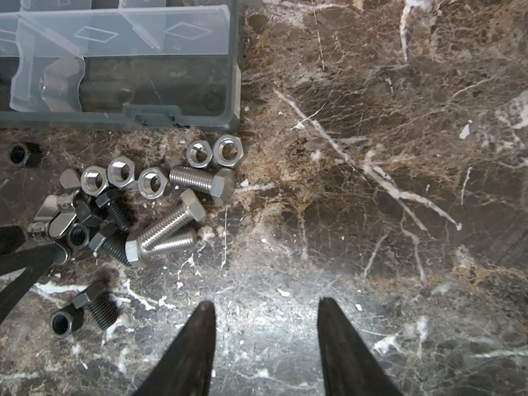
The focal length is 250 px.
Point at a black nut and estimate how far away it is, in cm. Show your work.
Position in the image: (24, 153)
Opposite edges: (8, 155), (40, 155)
Apparent size = 40 - 8 = 32 px
Actual size: about 2.7 cm
Depth = focal length * actual size / apparent size = 250 * 2.7 / 32 = 21.1 cm
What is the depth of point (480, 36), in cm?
19.6
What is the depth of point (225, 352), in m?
0.200
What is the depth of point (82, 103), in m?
0.225
